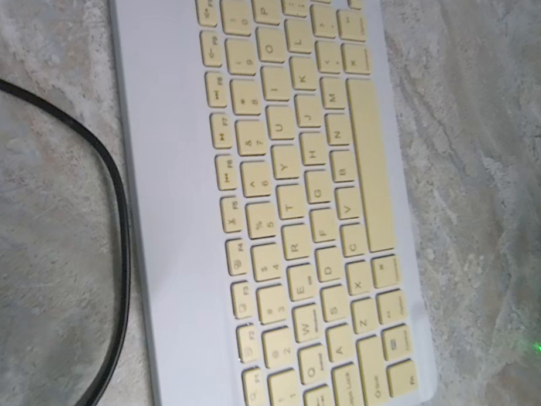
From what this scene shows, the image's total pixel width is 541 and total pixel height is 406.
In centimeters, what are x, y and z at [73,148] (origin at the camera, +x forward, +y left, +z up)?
(13.4, 7.2, 1.9)

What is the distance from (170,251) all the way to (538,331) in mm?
259

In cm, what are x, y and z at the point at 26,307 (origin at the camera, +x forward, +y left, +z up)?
(11.9, 8.3, -3.3)

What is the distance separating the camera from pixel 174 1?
164mm

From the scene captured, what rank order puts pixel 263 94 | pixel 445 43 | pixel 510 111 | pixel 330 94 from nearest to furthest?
1. pixel 263 94
2. pixel 330 94
3. pixel 445 43
4. pixel 510 111

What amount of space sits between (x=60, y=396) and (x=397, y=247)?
17.6cm

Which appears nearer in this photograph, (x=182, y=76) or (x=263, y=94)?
(x=182, y=76)

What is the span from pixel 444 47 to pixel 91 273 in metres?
0.24

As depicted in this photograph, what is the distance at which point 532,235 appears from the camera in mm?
301

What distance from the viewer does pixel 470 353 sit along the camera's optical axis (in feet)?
0.82

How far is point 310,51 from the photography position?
0.20 meters

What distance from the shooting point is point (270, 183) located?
0.18m

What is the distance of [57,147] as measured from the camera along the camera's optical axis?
13.1 cm

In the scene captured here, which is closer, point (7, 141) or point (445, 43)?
point (7, 141)

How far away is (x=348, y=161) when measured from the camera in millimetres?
208

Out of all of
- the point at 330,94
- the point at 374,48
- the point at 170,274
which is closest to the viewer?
the point at 170,274

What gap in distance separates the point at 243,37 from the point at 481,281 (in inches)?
7.66

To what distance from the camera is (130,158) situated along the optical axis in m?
0.14

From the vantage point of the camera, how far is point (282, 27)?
196 mm

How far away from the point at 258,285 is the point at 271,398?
4.4 cm

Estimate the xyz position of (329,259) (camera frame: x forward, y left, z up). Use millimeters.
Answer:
(193, -25, -25)

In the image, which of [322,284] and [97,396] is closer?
[97,396]

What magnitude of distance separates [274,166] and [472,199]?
147 mm
